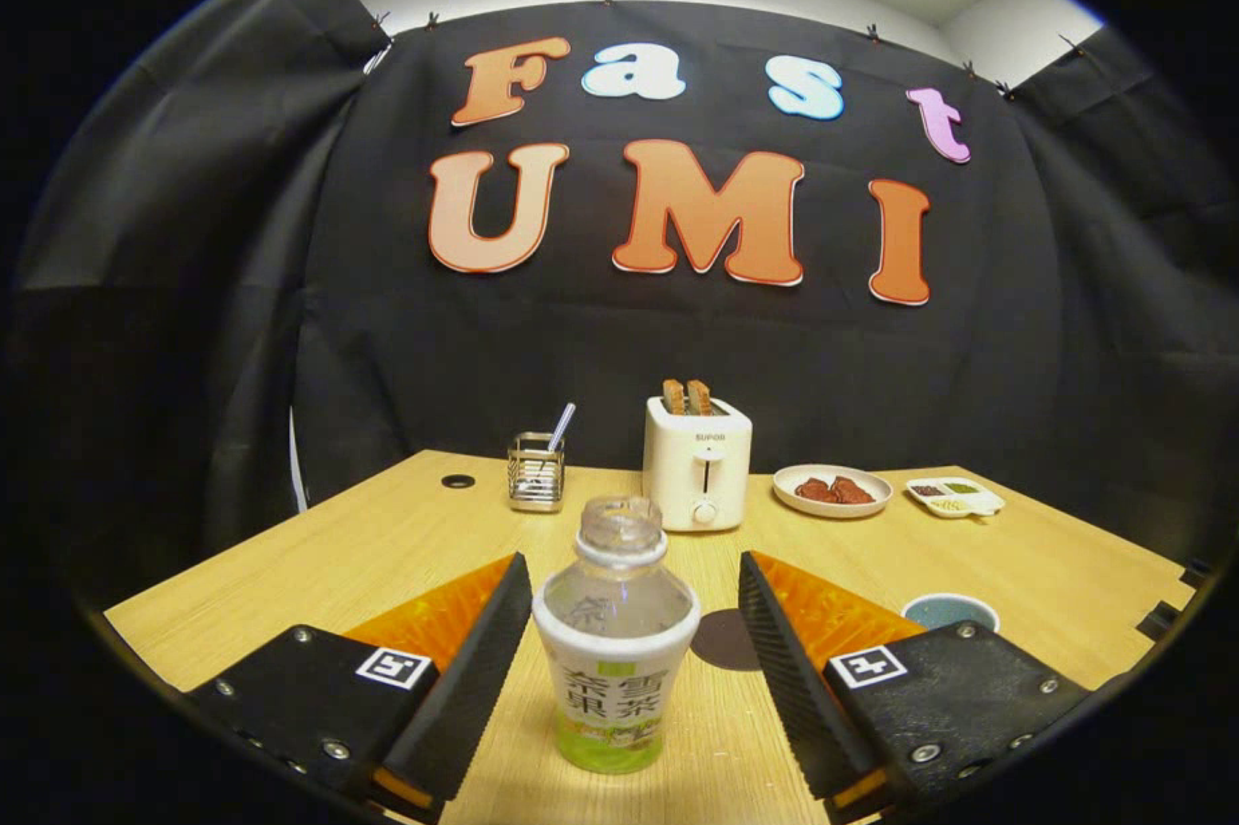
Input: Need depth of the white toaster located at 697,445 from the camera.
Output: Somewhere near 48.2 centimetres.
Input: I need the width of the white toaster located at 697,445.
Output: Maybe 12.4 centimetres.
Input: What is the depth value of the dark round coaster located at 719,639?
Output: Close to 28.2 centimetres.
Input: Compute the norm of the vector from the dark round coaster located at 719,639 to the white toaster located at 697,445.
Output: roughly 24.9 centimetres
